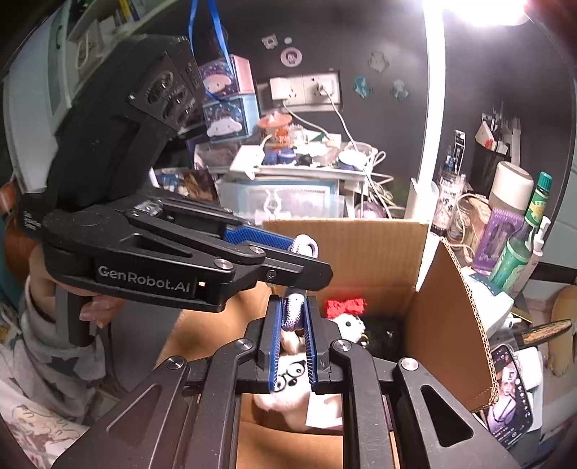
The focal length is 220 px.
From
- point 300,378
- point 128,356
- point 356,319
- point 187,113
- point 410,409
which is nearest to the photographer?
point 410,409

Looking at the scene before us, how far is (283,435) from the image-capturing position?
114 mm

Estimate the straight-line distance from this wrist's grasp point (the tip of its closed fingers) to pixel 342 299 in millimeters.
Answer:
104

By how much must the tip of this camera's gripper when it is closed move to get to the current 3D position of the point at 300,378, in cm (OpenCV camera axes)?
(1.0, 8.0, 4.0)

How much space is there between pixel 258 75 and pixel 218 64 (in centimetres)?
14.1

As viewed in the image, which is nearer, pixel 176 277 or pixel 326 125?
pixel 176 277

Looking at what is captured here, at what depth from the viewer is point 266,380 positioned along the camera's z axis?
0.06m

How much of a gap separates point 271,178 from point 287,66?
286 mm

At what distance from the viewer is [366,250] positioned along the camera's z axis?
186 millimetres

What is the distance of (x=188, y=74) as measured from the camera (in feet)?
0.27

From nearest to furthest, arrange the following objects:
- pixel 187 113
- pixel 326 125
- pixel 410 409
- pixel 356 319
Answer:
pixel 410 409 → pixel 187 113 → pixel 356 319 → pixel 326 125

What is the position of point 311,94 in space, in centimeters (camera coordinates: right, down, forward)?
(5.4, -34.9, 42.5)

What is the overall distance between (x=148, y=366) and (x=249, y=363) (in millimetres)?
308

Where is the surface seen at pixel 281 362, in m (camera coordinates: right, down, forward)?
(-0.006, 0.108, 0.186)

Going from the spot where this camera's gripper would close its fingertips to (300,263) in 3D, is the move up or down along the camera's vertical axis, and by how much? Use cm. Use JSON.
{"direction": "up", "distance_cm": 2.7}

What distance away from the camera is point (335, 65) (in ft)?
1.15

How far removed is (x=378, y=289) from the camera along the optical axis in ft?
0.66

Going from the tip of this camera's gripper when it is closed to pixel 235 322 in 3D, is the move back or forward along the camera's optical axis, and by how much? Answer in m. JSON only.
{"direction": "forward", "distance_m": 0.033}

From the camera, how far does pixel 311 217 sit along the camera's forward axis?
0.35m

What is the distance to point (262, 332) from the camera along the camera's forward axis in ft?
0.29

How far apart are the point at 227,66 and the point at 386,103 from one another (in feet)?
1.08

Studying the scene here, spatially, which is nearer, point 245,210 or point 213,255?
point 213,255

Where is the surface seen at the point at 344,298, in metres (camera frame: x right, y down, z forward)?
(0.057, 0.053, 0.215)

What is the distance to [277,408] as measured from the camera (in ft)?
0.52

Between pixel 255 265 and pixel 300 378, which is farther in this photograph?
pixel 300 378

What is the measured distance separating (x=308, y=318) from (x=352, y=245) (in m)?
0.10

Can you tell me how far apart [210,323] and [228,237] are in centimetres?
6.0
